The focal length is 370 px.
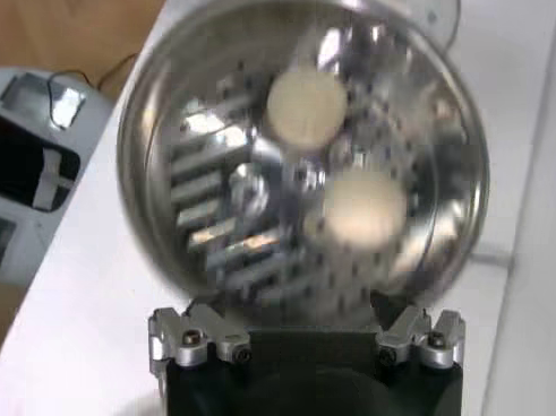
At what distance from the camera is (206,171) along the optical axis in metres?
0.353

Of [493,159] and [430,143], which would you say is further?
[493,159]

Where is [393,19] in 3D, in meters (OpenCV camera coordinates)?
(0.101, -0.165, 0.321)

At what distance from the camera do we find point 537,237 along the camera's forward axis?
0.500m

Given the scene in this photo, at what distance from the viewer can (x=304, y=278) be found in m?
0.344

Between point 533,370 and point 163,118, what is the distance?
498 mm

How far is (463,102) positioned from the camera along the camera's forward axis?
0.315 m

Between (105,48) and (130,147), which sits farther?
(105,48)

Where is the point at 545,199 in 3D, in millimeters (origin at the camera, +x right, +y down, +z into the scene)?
(377, -12, 512)

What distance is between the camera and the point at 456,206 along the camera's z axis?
31.0 cm

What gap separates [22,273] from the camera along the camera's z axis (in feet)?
3.090

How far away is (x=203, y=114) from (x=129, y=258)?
0.726 feet

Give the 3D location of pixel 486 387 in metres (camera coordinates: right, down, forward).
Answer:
(0.277, 0.239, 0.484)

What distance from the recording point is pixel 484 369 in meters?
0.488

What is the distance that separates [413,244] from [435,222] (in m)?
0.028

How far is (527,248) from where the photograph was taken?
0.510 m

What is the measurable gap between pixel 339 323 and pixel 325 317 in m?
0.014

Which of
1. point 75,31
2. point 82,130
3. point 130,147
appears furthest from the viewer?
point 75,31

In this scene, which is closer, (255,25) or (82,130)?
(255,25)

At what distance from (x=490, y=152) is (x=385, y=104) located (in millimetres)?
280

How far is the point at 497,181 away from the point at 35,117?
1.178m

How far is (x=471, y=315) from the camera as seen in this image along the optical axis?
502 millimetres

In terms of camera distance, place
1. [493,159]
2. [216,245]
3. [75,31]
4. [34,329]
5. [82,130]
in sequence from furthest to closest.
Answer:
[75,31] > [82,130] > [493,159] > [34,329] > [216,245]
